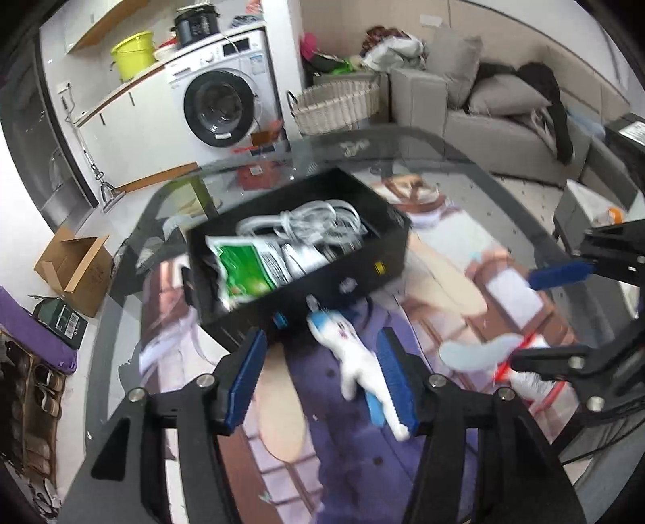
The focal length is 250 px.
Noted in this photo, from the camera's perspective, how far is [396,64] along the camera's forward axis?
1029mm

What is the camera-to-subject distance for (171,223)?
0.417m

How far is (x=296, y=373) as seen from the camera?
0.628ft

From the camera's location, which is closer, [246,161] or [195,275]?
[195,275]

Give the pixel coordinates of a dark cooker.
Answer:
[193, 24]

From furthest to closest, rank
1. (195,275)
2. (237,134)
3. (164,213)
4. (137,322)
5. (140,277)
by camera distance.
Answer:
(237,134) > (164,213) > (140,277) > (137,322) > (195,275)

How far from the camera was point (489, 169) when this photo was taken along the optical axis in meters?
1.043

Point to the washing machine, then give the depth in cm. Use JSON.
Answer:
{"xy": [221, 96], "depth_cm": 107.0}

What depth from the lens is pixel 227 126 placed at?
116.1cm

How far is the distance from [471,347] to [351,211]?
17.2 centimetres

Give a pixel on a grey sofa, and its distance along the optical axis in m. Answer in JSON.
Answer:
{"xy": [503, 120], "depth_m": 0.848}

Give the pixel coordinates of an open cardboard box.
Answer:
(74,267)

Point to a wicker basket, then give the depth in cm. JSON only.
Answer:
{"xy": [334, 105], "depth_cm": 89.8}

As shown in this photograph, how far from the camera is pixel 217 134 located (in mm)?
1166

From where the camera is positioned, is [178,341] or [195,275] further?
[178,341]

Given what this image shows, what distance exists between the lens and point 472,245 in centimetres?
25.6

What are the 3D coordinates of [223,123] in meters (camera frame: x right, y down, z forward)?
(-0.560, -0.830, 1.174)

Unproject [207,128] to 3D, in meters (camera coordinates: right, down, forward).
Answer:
(-0.655, -0.802, 1.154)

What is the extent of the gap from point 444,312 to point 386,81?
4.781ft

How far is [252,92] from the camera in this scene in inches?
38.36

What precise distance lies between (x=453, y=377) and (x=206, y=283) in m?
0.220

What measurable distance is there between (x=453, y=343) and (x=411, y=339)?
0.039 metres

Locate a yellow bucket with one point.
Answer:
[133, 55]
